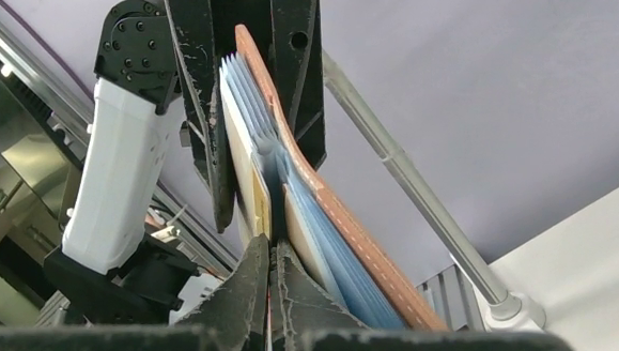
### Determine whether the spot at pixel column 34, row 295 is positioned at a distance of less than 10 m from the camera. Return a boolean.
true

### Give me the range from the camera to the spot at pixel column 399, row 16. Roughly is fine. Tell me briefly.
Looks like 0.61 m.

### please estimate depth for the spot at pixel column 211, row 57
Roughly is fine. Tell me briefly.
Looks like 0.20 m.

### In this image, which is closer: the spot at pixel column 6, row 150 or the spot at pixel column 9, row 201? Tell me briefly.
The spot at pixel column 6, row 150 is closer.

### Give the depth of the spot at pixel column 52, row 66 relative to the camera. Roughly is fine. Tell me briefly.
About 0.69 m from the camera.

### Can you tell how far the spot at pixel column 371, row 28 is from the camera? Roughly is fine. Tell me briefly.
Close to 0.62 m.

